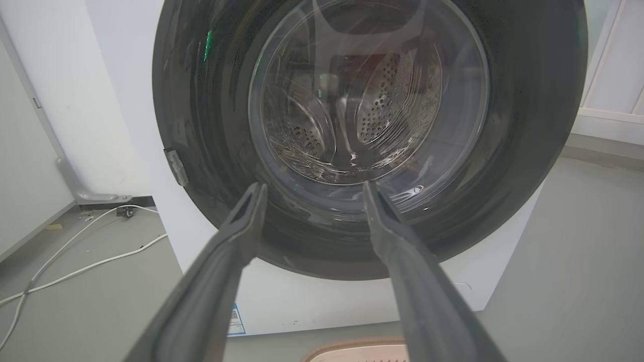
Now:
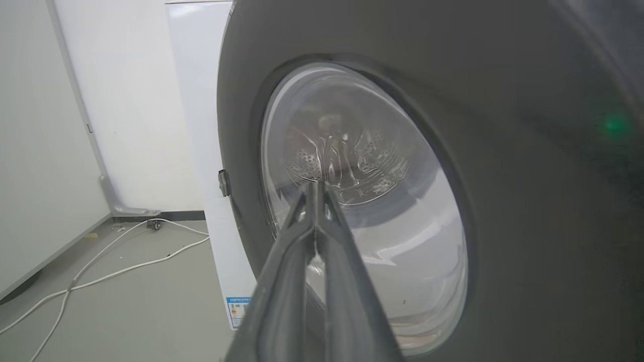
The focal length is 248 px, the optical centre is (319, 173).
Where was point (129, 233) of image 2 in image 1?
[97, 222]
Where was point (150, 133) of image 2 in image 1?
[109, 106]
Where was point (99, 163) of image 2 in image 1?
[54, 143]
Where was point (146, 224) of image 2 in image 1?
[115, 212]
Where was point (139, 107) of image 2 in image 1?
[92, 74]
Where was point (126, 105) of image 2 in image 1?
[75, 72]
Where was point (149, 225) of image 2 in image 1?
[119, 213]
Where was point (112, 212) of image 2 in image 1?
[77, 199]
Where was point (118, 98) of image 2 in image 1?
[66, 63]
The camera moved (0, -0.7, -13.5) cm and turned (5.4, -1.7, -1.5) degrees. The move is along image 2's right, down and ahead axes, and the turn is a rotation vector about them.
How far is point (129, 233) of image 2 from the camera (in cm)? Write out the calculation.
In image 1: (97, 222)
Lens distortion: too large to triangulate
Estimated depth ≈ 109.0 cm
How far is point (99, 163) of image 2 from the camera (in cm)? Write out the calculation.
In image 1: (54, 143)
Lens distortion: too large to triangulate
Estimated depth ≈ 104.0 cm
